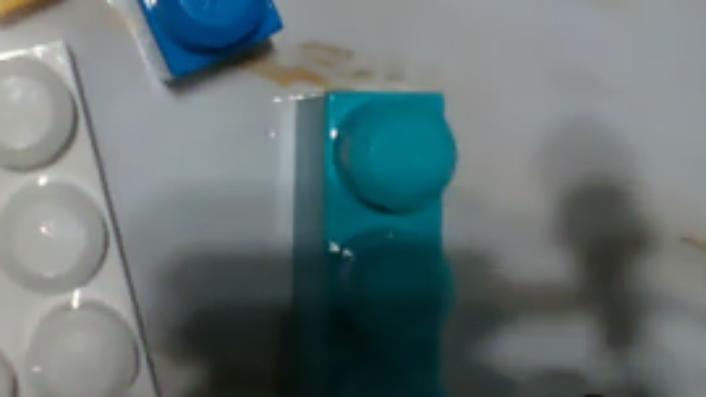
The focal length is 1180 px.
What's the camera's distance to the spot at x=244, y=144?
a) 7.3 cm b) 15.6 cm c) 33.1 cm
c) 33.1 cm
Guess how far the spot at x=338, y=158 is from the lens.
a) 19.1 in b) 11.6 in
b) 11.6 in
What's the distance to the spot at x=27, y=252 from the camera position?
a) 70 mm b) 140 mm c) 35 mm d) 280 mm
d) 280 mm
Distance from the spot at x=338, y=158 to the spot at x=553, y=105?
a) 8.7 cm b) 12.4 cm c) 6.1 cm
a) 8.7 cm
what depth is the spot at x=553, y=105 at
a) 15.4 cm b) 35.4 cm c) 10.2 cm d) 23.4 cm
b) 35.4 cm
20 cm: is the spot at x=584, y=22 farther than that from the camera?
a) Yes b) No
a) Yes
